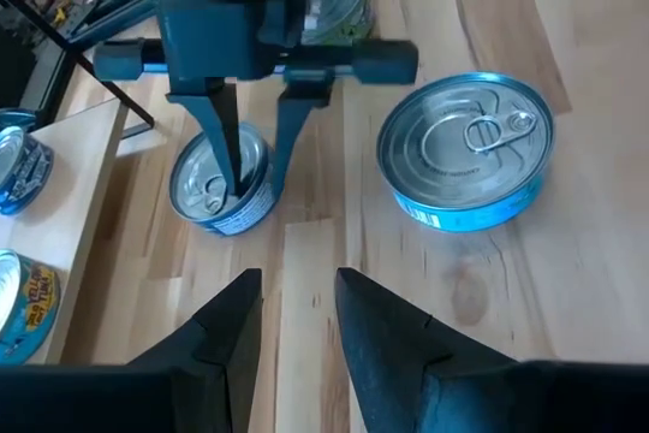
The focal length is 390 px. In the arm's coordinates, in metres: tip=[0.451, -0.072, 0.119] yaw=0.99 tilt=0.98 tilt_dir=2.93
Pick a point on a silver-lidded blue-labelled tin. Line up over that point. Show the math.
Silver-lidded blue-labelled tin: at (226, 214)
Going straight down, the gripper lands at: (402, 363)
Offset right in the picture ≈ -0.094 m
Offset up in the picture ≈ 0.102 m
Picture right, in the arm's axes = (cos(yaw), sin(yaw)) = (cos(0.99), sin(0.99)) = (0.549, 0.836)
Picture up, in the arm's axes = (-sin(yaw), cos(yaw)) = (-0.836, 0.549)
Move = offset right * picture right + offset up * picture up = -0.094 * (0.549, 0.836) + 0.102 * (-0.836, 0.549) = (-0.137, -0.023) m
New position = tip + move = (0.451, -0.072) + (-0.137, -0.023) = (0.314, -0.095) m
Length of the move = sqrt((-0.137)^2 + (-0.023)^2) = 0.139 m
Lined up already (within 0.02 m)? 0.139 >= 0.02, so no
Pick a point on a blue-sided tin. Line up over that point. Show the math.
Blue-sided tin: at (466, 132)
Going straight down, the gripper lands at: (402, 363)
Offset right in the picture ≈ 0.060 m
Offset up in the picture ≈ 0.105 m
Picture right, in the arm's axes = (cos(yaw), sin(yaw)) = (cos(0.99), sin(0.99)) = (0.549, 0.836)
Picture up, in the arm's axes = (-sin(yaw), cos(yaw)) = (-0.836, 0.549)
Move = offset right * picture right + offset up * picture up = 0.060 * (0.549, 0.836) + 0.105 * (-0.836, 0.549) = (-0.055, 0.108) m
New position = tip + move = (0.451, -0.072) + (-0.055, 0.108) = (0.396, 0.036) m
Length of the move = sqrt((-0.055)^2 + 0.108^2) = 0.121 m
Lined up already (within 0.02 m)? 0.121 >= 0.02, so no
